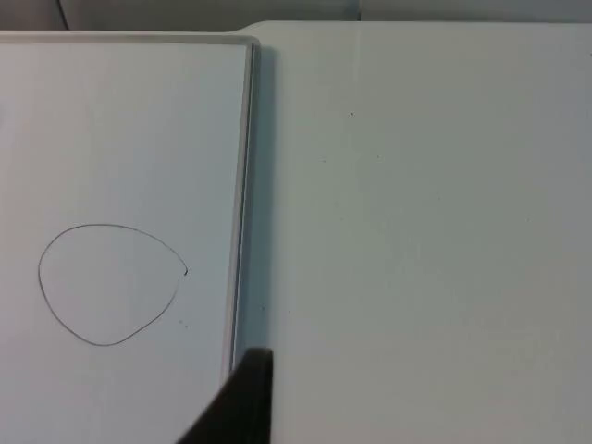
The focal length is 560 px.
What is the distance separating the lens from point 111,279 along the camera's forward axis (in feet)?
1.459

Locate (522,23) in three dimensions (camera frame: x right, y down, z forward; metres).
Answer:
(0.281, -0.265, 0.703)

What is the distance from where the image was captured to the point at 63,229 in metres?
0.477

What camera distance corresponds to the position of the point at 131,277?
446mm

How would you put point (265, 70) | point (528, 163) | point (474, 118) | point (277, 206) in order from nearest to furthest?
point (277, 206), point (528, 163), point (474, 118), point (265, 70)

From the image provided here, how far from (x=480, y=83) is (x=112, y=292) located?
443 millimetres

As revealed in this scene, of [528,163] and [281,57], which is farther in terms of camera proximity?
[281,57]

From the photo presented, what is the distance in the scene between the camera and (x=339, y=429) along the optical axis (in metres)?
0.374

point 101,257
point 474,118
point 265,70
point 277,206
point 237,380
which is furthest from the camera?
point 265,70

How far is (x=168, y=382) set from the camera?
392 millimetres

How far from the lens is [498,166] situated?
53.5cm

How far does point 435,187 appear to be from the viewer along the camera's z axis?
518 millimetres

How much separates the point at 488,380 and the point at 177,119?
38.0cm

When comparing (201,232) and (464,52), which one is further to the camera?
(464,52)

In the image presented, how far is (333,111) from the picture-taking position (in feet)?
1.942

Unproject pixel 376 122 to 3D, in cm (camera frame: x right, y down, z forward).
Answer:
(8.3, -11.9, 58.0)

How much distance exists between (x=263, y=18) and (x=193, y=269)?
43.2cm

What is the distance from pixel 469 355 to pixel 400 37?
42.8 centimetres

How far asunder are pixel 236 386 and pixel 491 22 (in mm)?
719

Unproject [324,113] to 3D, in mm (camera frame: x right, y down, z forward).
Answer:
(31, -131, 591)

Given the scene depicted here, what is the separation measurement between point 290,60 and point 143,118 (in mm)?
188

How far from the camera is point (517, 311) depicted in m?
0.431

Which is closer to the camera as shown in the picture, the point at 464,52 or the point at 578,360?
the point at 578,360
